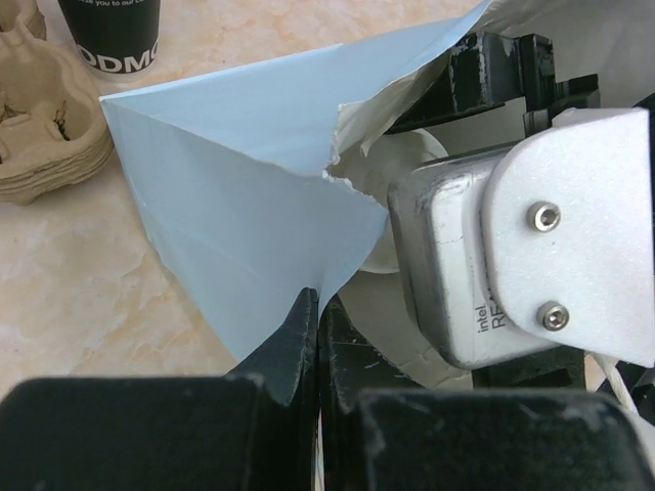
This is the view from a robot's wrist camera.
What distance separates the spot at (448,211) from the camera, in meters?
0.082 m.

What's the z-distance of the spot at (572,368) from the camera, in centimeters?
9.0 cm.

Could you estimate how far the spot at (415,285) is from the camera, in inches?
3.9 in.

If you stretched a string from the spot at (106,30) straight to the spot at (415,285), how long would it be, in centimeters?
35.5 cm.

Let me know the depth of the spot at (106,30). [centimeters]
33.9 cm.

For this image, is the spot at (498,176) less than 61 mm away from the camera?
No.

